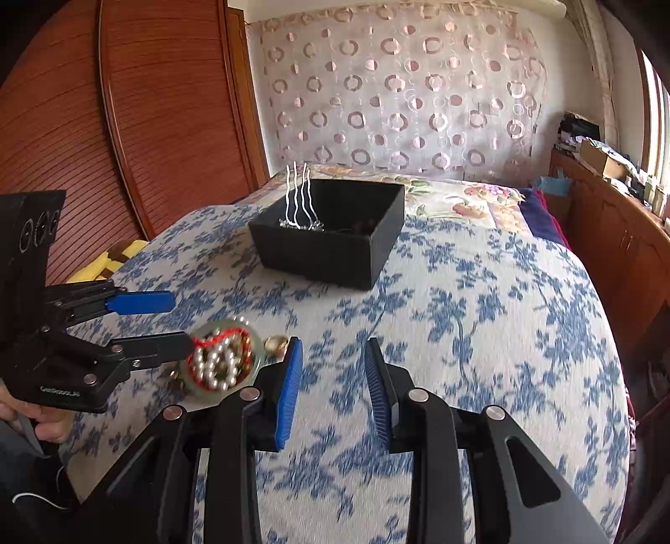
Operator: The box seen at (331, 243) from the spot at pixel (377, 373), distance in centimetres?
Robot: 13.7 centimeters
Operator: Please tell me the depth of the box seen at (331, 243) as seen from the camera. I need it in centimetres.
Robot: 21.1 centimeters
Operator: Please determine whether the spot at pixel (373, 74) is closer to the camera than the spot at pixel (377, 373). Reply YES or NO.
Robot: NO
Operator: What's the straight distance from the spot at pixel (448, 284) over to the spot at pixel (342, 185) in centimetres?
Robot: 17.5 centimeters
Operator: Looking at this photo, what's the depth of the spot at pixel (363, 245) in centimetres?
Robot: 19.8 centimeters
Operator: Quick one: depth of the spot at pixel (216, 252) in centimetres?
Robot: 31.9 centimeters
Operator: Camera distance of the spot at pixel (448, 284) in centimetres?
Robot: 22.5 centimeters
